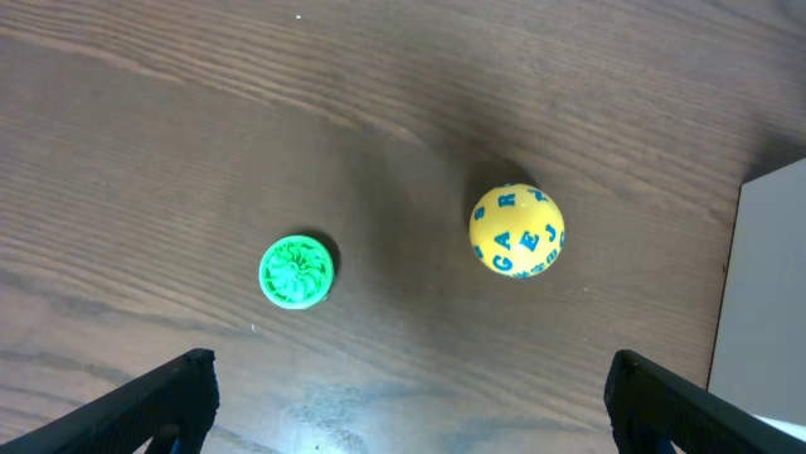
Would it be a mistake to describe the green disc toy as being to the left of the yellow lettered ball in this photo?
no
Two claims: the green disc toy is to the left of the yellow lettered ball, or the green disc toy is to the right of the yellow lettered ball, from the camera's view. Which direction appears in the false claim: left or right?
right
